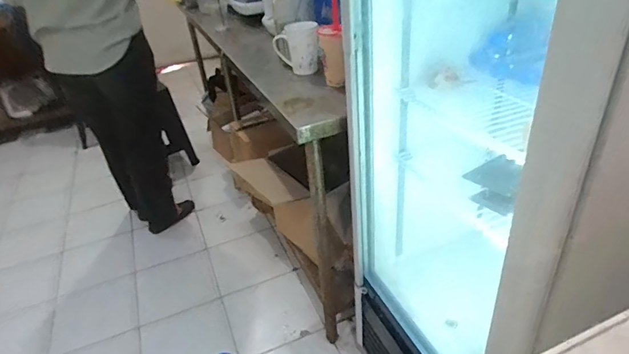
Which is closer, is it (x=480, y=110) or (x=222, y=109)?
(x=480, y=110)

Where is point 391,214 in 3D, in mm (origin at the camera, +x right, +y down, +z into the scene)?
(194, 95, 1069)

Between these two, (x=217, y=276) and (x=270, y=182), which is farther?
(x=217, y=276)

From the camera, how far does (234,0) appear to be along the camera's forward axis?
1.783 m

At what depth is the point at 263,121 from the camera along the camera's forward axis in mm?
1827

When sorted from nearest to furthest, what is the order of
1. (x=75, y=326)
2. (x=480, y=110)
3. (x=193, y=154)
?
(x=480, y=110) < (x=75, y=326) < (x=193, y=154)

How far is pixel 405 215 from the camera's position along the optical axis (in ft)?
3.522

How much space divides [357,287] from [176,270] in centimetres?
93.9

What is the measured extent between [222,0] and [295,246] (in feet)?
3.441

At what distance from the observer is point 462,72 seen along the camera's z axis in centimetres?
93.1

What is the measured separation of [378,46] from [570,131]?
47.3cm

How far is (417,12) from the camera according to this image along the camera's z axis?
0.841m

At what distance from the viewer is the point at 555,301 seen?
582 millimetres

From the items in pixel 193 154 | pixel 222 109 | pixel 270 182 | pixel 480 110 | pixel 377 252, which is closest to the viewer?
pixel 480 110

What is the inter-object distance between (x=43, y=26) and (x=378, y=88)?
1.201 metres

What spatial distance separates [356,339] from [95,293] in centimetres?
109.6

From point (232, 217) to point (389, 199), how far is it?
1.172m

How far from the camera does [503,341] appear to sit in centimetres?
62.6

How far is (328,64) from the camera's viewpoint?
1.021 m

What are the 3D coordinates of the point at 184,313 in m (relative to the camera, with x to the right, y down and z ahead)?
(-0.495, 0.519, 1.611)

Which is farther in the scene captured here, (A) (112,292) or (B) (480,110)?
(A) (112,292)

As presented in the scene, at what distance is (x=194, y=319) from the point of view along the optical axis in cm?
158.9

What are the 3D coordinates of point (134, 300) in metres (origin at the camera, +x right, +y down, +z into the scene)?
(-0.716, 0.492, 1.681)
